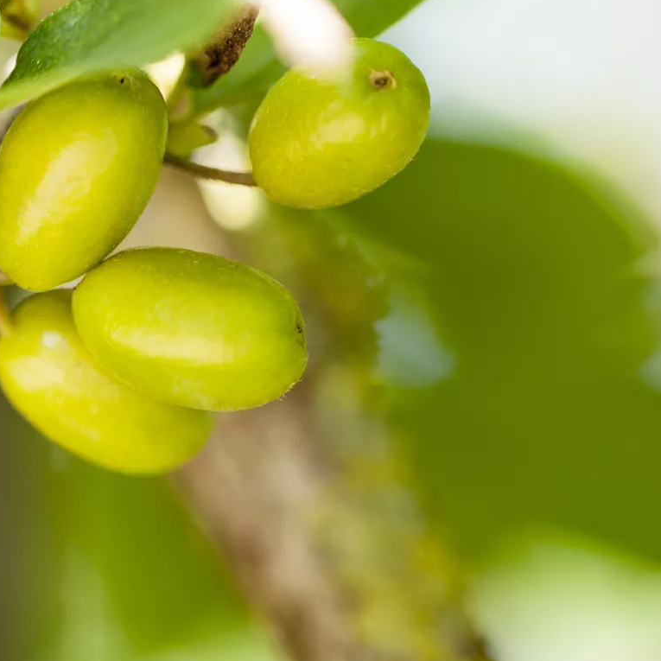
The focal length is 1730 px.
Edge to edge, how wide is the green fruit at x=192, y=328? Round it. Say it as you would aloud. one centimetre
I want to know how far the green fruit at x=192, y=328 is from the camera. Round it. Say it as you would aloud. twelve centimetres
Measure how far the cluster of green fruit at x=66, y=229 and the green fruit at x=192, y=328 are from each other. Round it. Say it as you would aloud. one centimetre
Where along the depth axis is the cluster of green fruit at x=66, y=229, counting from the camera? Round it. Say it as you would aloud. twelve centimetres
